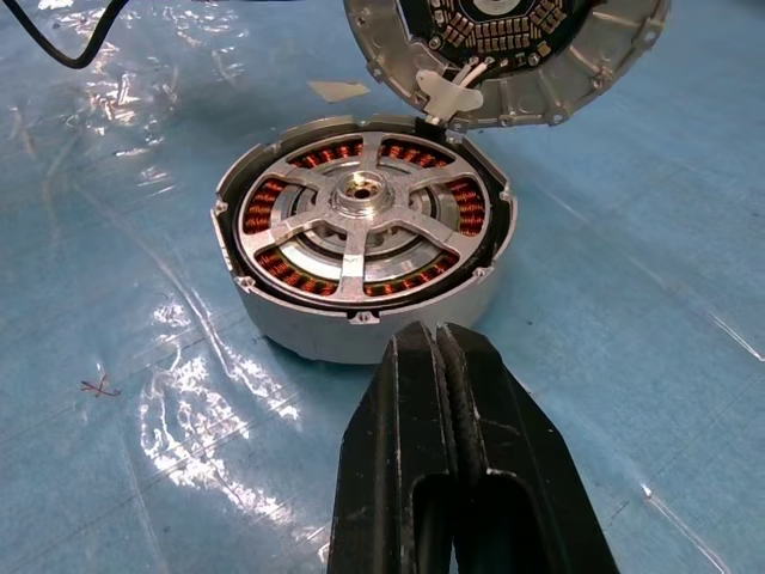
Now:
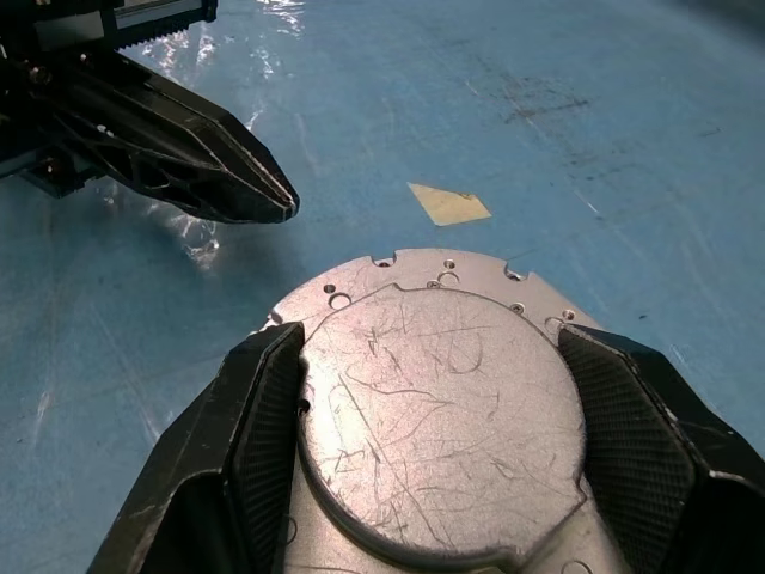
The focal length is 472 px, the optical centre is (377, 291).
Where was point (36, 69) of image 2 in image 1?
out of view
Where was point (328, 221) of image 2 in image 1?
[245, 113]
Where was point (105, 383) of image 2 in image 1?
[91, 223]
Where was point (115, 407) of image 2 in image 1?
[100, 234]
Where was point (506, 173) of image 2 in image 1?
hidden
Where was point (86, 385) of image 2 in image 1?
[77, 226]
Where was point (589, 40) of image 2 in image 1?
out of view
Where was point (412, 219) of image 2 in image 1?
[310, 102]
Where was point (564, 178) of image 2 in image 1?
hidden
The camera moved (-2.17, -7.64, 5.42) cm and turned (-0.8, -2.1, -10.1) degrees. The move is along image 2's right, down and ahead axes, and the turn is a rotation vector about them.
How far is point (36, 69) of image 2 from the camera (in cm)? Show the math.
In image 1: out of view, so can't triangulate
Depth ≈ 11.7 cm
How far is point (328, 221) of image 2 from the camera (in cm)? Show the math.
In image 1: (245, 113)
Lens distortion: small
With the camera's turn undone = (245, 113) rotated by (0.8, 2.1, 10.1) degrees = (296, 88)
Disparity in y = 88 - 221 = -133 px
Pixels from centre = 88 - 291 = -203 px
Depth = (focal length * move down - pixels from centre * move ahead) / disparity = (472 * (-7.64) - (-203) * 5.42) / (-133) = (-3606.08 - (-1100.26)) / (-133) = -2505.82 / (-133) = 18.8 cm
